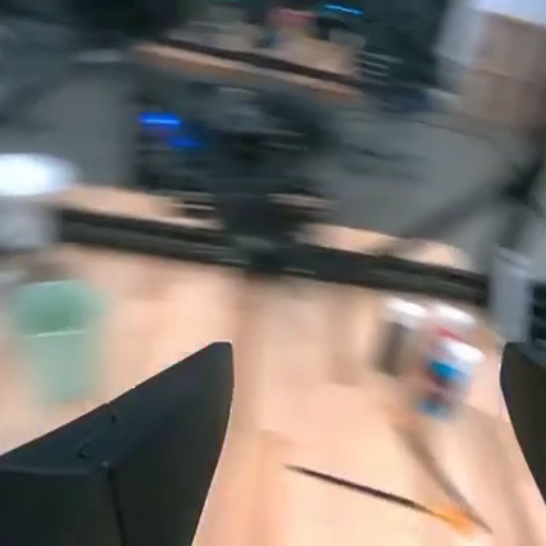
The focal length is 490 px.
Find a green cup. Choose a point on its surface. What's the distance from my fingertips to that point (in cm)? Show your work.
Where the fingertips would meet: at (377, 363), depth: about 11.0 cm
Green cup: at (53, 308), depth: about 49.7 cm
Ahead = object depth - fingertip depth = 49.7 - 11.0 = 38.7 cm
Right of the fingertips: about -29.4 cm
Down from the fingertips: about 1.2 cm
Distance = sqrt(ahead^2 + right^2 + down^2) = sqrt(38.7^2 + (-29.4)^2 + 1.2^2) = 48.6 cm
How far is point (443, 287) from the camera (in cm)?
81.8
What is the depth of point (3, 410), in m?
0.482
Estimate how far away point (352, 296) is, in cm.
76.7
